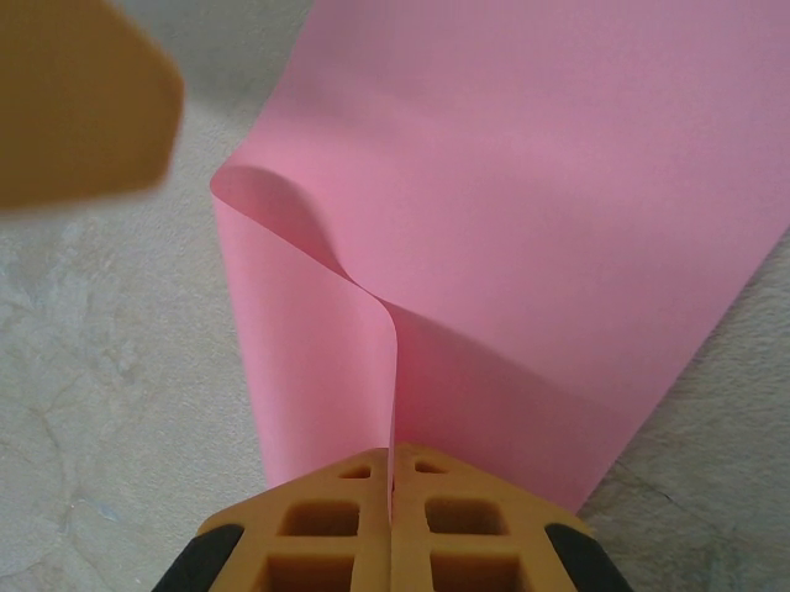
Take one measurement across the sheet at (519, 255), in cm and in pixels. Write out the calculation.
Actual span: about 10.5 cm
Opposite edges: (224, 255), (765, 255)
Apparent span = 765 - 224 = 541 px
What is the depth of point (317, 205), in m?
0.10
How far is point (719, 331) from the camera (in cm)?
7.3
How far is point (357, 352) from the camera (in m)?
0.10
